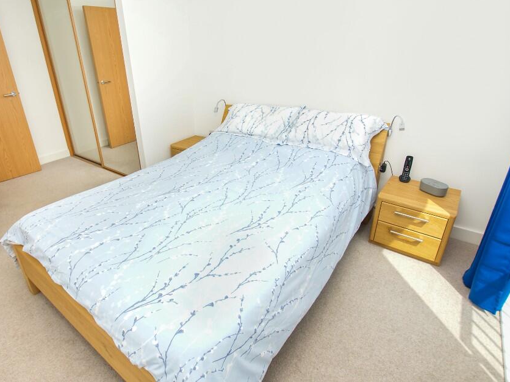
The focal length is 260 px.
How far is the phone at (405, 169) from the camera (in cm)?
217.3
